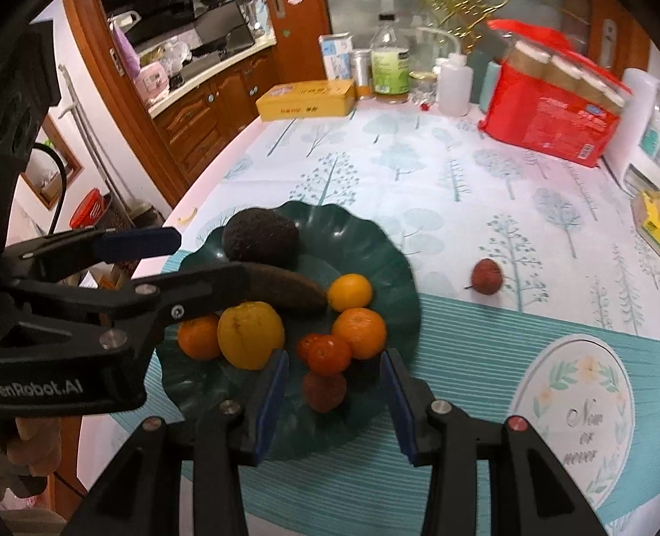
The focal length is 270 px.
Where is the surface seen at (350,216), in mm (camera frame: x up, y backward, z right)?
(49, -251, 19)

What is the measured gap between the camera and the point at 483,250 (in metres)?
0.241

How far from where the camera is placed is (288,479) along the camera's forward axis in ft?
0.506

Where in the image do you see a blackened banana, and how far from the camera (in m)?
(285, 287), 0.203 m

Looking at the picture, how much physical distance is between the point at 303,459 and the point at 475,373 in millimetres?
150

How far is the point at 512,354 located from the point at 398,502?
15.2 centimetres

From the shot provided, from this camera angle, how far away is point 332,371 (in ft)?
0.516

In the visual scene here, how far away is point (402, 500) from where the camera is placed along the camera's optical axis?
13.4cm

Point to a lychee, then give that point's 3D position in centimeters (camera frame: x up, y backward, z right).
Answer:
[324,390], at (-8.0, -16.4, -0.4)

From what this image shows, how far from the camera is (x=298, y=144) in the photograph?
39.1 centimetres

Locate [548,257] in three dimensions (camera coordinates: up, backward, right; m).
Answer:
(0.017, -0.225, 0.242)

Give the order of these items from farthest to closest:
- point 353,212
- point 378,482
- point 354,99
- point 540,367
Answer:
point 354,99 → point 353,212 → point 540,367 → point 378,482

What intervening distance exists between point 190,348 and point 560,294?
35.2 cm

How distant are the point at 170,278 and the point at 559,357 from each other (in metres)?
0.289

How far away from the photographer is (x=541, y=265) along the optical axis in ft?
0.725

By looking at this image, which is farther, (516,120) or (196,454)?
(516,120)

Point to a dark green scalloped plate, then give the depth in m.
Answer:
(377, 256), 0.230 m

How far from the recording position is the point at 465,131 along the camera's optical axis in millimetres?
373

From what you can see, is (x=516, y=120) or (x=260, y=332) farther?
(x=516, y=120)

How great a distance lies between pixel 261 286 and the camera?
199mm
